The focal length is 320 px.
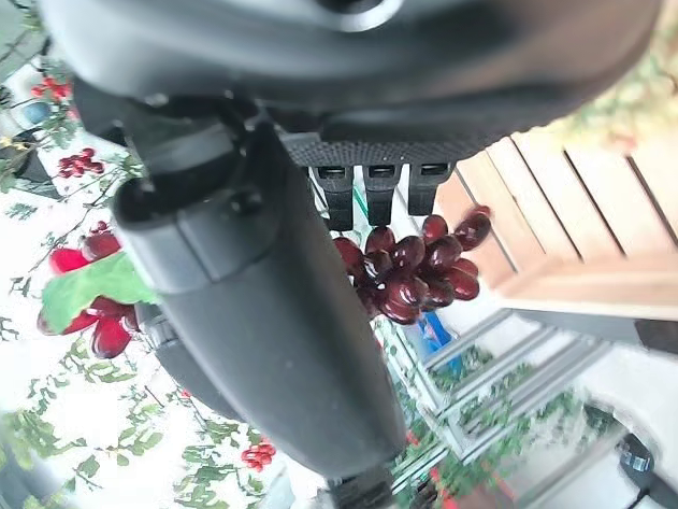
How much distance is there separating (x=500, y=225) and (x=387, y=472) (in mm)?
449

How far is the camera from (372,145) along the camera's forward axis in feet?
0.243

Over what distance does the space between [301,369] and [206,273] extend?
3.0 centimetres

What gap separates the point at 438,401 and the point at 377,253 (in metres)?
0.930

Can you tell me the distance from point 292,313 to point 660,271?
412 millimetres

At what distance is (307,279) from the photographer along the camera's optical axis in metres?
0.067

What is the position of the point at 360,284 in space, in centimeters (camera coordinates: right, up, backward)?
(1.2, -1.8, -18.6)

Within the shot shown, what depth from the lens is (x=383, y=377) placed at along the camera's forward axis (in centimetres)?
8.9

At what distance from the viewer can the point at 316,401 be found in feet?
0.245

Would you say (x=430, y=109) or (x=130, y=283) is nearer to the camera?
(x=430, y=109)

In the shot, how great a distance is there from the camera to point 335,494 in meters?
0.173

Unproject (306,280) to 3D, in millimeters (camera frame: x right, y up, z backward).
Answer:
(-7, -6, -67)

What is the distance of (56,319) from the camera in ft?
0.493

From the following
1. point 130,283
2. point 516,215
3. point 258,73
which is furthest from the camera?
point 516,215

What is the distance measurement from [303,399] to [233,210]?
46mm

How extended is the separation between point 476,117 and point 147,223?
60 mm

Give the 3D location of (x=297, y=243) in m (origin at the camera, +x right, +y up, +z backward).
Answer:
(-0.009, 0.002, -0.065)

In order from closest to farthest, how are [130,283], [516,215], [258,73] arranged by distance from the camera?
[258,73]
[130,283]
[516,215]

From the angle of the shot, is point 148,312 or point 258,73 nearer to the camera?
point 258,73

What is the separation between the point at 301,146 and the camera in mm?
77

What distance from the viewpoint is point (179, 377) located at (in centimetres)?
16.0

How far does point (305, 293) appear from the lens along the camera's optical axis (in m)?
0.066

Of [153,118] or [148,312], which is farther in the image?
[148,312]
